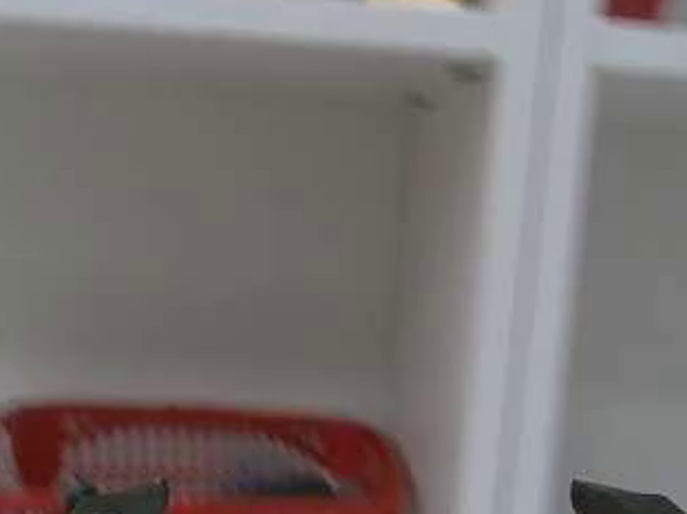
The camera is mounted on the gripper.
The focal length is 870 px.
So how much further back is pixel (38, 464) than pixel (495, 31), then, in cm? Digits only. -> 20.2
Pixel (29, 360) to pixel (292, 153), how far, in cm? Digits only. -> 22.1
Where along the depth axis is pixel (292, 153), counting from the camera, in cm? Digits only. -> 56.6
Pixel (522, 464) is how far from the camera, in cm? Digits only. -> 35.3
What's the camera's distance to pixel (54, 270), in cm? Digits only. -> 56.2
